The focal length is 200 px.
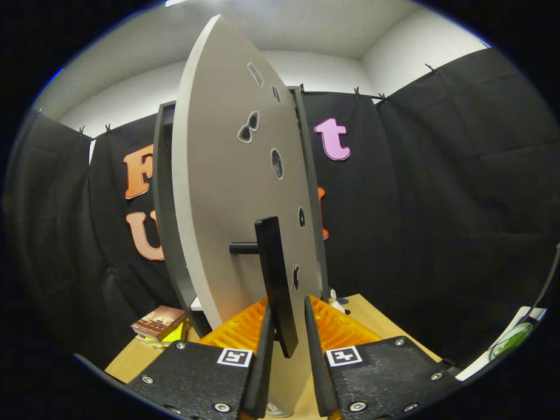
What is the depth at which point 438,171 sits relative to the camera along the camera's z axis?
28.10 inches

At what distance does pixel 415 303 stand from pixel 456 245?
1.579ft

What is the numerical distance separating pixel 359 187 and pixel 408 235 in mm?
415

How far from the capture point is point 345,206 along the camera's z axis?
3.051 ft

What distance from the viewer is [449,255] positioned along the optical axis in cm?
66.1

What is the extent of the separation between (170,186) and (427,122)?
1.134 metres

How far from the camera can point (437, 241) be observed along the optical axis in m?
0.743

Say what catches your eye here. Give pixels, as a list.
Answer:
- black bar handle (276, 274)
- wooden tabletop (128, 359)
- grey shoe cabinet door (225, 171)

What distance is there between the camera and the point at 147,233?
2.746ft

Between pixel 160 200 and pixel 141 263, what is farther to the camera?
pixel 141 263

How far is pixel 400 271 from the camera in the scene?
37.01 inches

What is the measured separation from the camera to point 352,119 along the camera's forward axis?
3.097ft

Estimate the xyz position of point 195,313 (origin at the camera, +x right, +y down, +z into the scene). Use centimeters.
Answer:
(-22.8, 31.0, 42.4)

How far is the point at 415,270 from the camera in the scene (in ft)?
2.840

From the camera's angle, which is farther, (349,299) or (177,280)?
(349,299)

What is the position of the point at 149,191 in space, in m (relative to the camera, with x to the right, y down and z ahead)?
(-0.653, -0.110, 0.838)

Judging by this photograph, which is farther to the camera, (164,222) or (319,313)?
(164,222)

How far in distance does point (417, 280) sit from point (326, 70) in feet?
5.779
